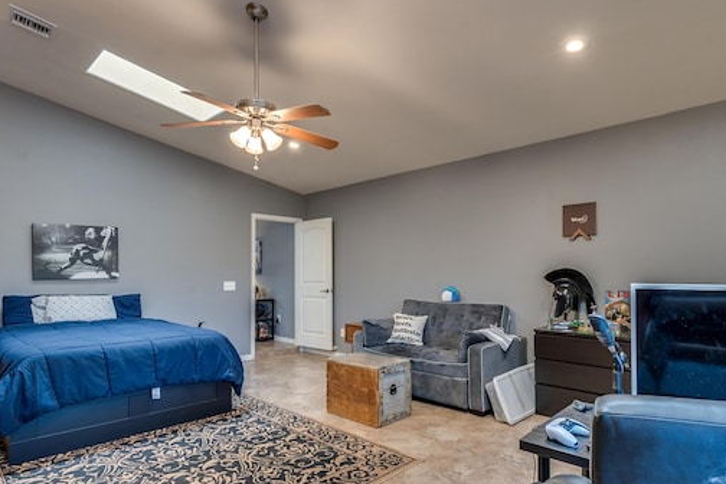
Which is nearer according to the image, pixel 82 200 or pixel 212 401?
pixel 212 401

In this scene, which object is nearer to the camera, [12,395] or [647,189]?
[12,395]

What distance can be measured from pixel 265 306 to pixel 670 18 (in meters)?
7.12

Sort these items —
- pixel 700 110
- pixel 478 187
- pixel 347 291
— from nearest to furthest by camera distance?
pixel 700 110, pixel 478 187, pixel 347 291

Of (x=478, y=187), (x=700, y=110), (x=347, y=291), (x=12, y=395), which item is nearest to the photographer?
(x=12, y=395)

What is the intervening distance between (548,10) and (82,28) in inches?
132

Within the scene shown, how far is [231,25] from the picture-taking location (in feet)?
10.1

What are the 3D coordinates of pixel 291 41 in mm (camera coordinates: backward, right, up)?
(-3149, -499, 1415)

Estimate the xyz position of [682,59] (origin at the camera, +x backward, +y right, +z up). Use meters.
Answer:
(-2.82, 2.10, 1.19)

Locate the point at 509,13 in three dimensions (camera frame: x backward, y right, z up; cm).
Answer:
(-258, 87, 134)

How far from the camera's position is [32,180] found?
4.72 meters

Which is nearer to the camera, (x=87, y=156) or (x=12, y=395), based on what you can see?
(x=12, y=395)

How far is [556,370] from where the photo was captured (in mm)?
3642

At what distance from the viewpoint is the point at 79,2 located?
3.15m

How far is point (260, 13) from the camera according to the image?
9.48 feet

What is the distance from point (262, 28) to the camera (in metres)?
3.05

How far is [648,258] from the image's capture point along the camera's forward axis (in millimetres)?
3590

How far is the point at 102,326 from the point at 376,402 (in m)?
2.87

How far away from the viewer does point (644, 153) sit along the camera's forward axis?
3666 mm

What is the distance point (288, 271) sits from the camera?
7786mm

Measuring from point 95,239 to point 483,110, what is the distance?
14.6 ft

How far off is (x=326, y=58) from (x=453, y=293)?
2.87 m

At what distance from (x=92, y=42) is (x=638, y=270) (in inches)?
194
